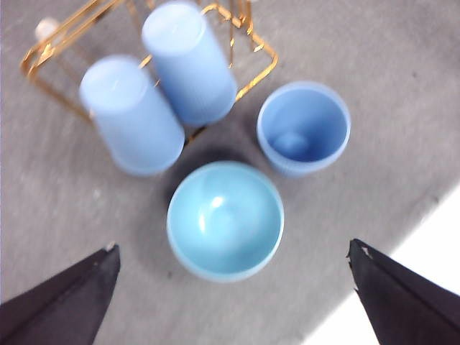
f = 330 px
Suppose the cup stays put and the gripper edges left from the camera's view. Does the gap between them shrink? Answer: no
Would panning the wrist camera slightly left bring the cup nearer the image centre? Answer: no
